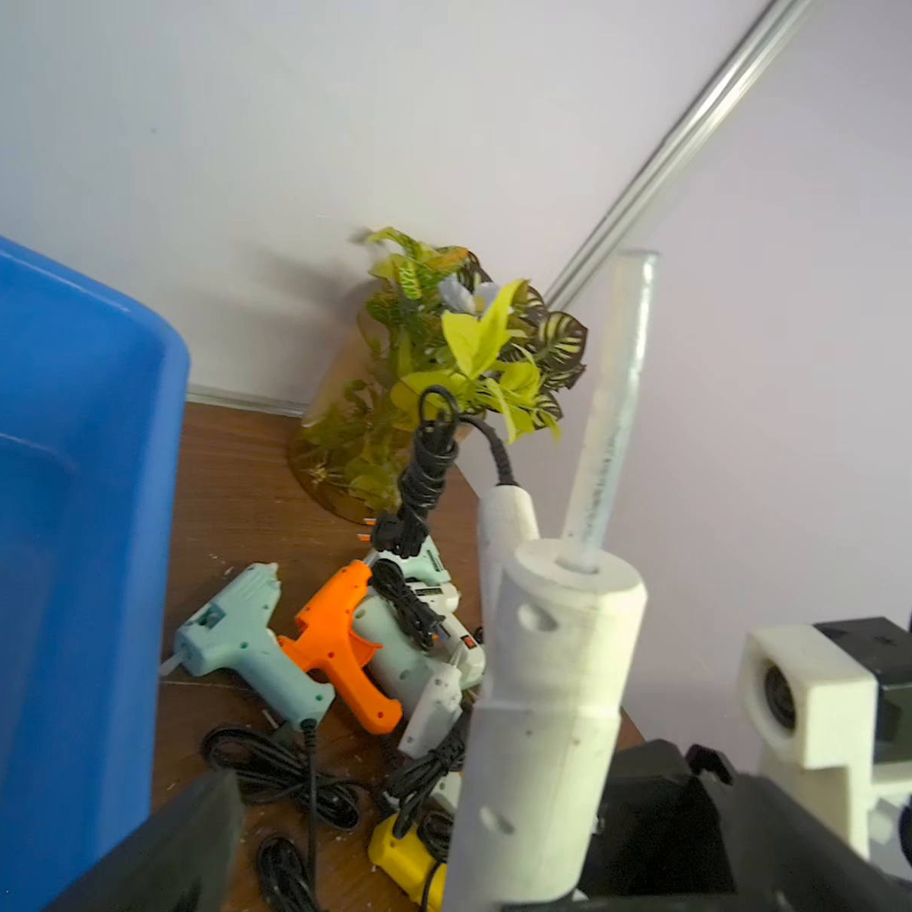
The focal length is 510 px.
Gust hitting the pale blue-green glue gun seen at (225, 638) on its outward-facing side: would it move right or left in the photo?
right

As the camera sees it, are both 'the gripper isn't left of the orange glue gun seen at (331, 650)' and 'the orange glue gun seen at (331, 650) isn't right of the gripper' true?
yes

